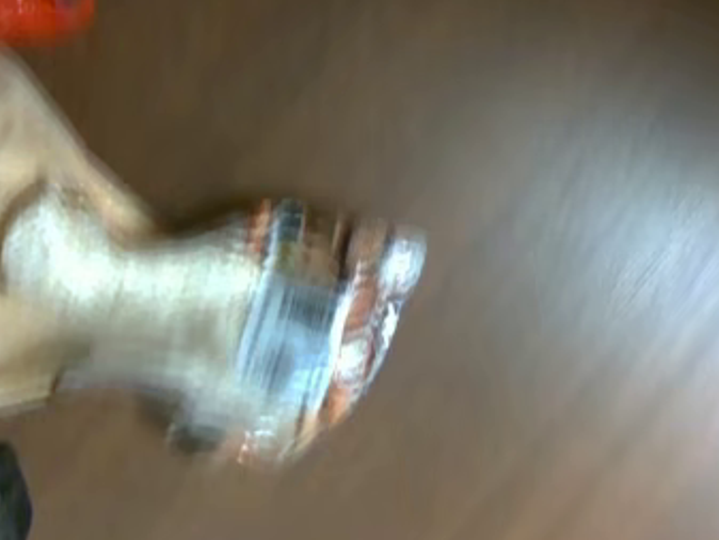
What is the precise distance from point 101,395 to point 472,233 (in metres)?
0.171

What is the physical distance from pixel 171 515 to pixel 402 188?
176 millimetres

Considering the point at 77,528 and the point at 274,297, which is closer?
the point at 274,297

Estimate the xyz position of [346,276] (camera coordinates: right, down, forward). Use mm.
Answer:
(-5, 2, 271)

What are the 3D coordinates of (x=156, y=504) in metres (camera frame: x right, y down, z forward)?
(-0.088, 0.102, 0.314)

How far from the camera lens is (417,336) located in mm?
315

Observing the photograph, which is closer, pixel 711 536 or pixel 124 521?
pixel 124 521

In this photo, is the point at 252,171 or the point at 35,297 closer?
the point at 35,297

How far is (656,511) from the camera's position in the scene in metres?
0.374

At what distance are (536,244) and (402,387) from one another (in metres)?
0.090

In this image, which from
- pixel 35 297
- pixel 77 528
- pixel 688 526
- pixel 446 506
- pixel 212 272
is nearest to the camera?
pixel 35 297

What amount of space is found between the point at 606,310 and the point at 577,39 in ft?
0.423

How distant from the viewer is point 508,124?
0.968 feet

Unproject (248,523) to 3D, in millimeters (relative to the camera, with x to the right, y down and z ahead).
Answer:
(-50, 115, 326)

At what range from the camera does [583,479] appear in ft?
1.174

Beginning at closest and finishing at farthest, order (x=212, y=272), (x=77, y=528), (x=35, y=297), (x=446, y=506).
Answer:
(x=35, y=297) < (x=212, y=272) < (x=77, y=528) < (x=446, y=506)

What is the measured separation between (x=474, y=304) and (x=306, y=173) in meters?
0.098

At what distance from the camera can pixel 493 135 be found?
295 millimetres

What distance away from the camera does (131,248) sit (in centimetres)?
25.3

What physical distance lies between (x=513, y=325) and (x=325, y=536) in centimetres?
13.3

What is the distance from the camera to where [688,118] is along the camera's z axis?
311 mm

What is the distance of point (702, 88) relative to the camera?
12.13 inches

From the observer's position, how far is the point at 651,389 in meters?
0.350
